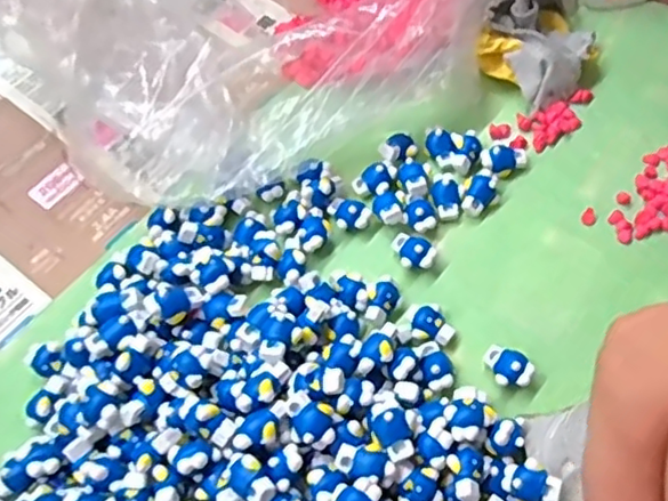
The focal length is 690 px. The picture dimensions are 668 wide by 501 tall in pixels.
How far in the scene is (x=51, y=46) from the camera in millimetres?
354

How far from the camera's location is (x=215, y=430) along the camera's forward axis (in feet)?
0.897

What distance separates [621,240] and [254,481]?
18.5 cm

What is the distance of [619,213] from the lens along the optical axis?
0.305 m

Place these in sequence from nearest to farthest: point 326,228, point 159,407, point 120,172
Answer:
point 159,407 < point 326,228 < point 120,172

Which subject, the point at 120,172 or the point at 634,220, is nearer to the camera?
the point at 634,220

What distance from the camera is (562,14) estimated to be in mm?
362

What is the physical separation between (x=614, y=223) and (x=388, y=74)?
0.126 metres

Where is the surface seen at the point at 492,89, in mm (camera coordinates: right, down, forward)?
(83, -84, 351)

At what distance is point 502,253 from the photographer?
31.0 cm

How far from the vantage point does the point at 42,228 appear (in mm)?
363

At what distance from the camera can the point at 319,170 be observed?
335mm

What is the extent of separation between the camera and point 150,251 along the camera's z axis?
0.329 metres

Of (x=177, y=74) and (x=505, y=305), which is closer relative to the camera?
(x=505, y=305)

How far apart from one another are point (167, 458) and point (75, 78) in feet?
0.601

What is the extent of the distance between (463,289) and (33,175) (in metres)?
0.220

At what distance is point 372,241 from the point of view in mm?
325

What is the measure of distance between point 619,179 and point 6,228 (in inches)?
11.52

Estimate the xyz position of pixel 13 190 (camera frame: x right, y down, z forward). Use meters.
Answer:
(-0.151, -0.030, 0.376)

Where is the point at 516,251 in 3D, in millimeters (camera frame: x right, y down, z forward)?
(84, 1, 309)

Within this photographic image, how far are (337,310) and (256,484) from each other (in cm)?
7.9

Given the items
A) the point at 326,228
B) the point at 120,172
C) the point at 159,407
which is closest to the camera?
the point at 159,407

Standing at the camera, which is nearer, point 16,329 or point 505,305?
point 505,305
